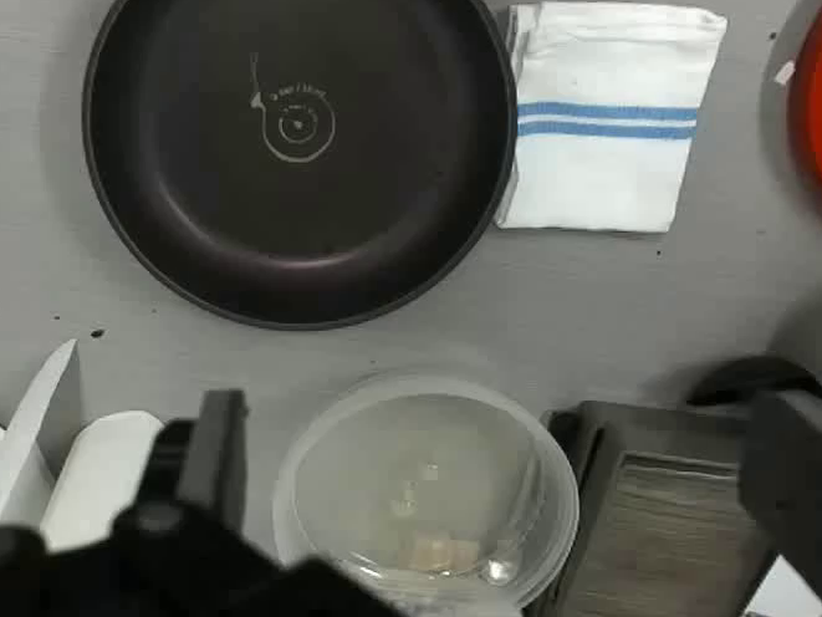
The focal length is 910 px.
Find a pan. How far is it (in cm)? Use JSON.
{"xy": [299, 101], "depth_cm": 67.6}
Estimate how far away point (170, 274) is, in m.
0.687
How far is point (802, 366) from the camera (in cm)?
78.6
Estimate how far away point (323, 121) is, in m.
0.682
